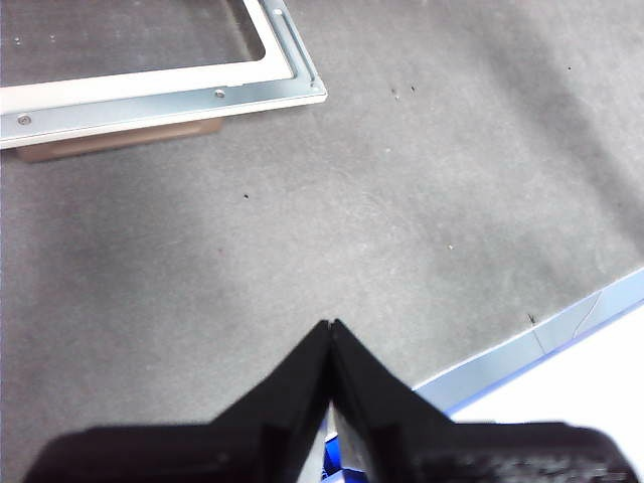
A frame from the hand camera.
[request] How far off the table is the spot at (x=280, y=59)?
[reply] Its height is 3.7 cm.
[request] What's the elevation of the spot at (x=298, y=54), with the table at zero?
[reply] It's 3.6 cm up.
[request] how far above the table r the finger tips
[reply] I'd estimate 20.1 cm.
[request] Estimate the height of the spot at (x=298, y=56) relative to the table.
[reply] Its height is 3.7 cm.
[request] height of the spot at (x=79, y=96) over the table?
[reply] Its height is 4.2 cm.
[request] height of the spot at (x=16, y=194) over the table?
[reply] Its height is 0.0 cm.
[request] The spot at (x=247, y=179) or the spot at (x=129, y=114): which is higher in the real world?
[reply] It's the spot at (x=129, y=114).
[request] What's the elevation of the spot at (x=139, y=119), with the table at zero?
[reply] Its height is 4.3 cm.
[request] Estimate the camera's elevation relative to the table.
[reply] The camera is at 31.8 cm.
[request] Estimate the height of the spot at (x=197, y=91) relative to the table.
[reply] It's 4.3 cm up.
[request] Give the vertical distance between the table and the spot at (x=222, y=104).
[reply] It's 4.4 cm up.
